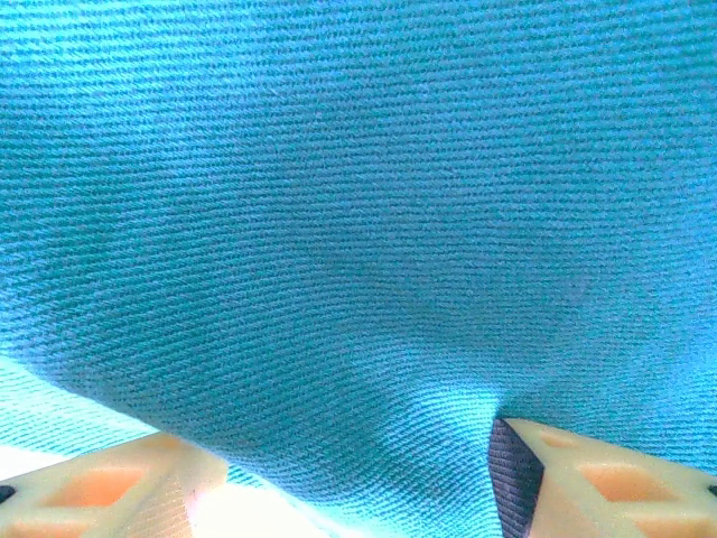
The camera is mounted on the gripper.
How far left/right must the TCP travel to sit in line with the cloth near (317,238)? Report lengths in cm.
0.8 centimeters to the left
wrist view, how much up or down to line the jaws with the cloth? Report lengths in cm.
4.5 centimeters up
